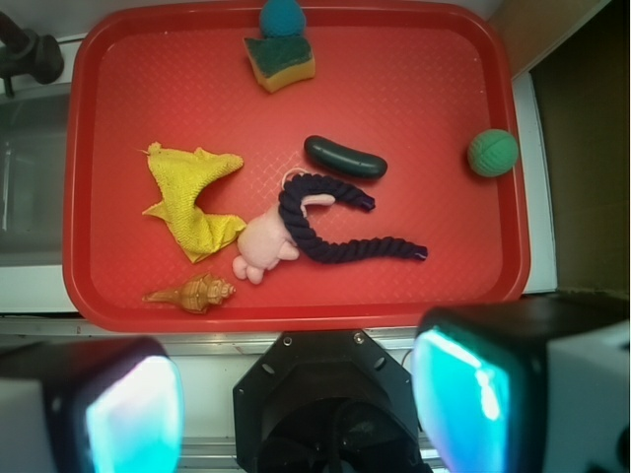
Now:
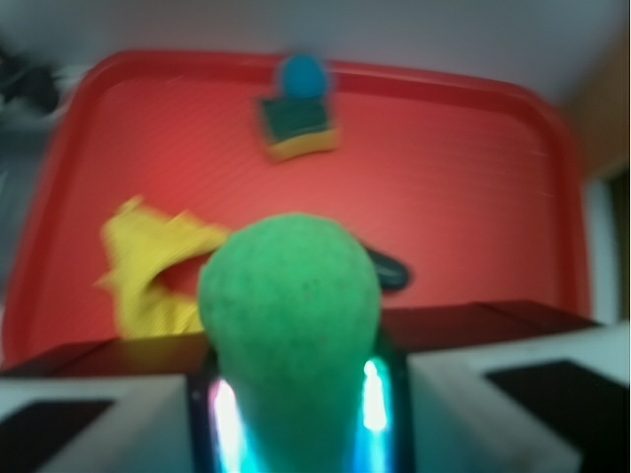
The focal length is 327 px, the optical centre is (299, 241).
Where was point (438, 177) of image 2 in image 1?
[399, 89]
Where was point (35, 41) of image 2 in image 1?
[29, 16]
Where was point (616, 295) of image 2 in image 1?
[544, 164]
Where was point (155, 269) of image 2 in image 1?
[196, 189]
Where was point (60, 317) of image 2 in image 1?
[118, 246]
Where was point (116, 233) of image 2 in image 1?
[159, 164]
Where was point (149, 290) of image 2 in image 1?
[194, 205]
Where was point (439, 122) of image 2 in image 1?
[395, 43]
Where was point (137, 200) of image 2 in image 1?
[160, 141]
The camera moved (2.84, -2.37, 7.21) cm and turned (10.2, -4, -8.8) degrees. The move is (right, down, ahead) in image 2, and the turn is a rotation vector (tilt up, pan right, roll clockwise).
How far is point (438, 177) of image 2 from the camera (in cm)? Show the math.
In image 1: (399, 89)
Lens distortion: small
Corrected for the turn = (399, 89) rotated by (-10.2, 4, 8.8) degrees = (435, 170)
Shift in y = 170 - 177 = -7 px, too small to triangulate
Depth ≈ 24.5 cm
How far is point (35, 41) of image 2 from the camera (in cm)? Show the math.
In image 1: (29, 16)
Lens distortion: too large to triangulate
Depth ≈ 27.3 cm
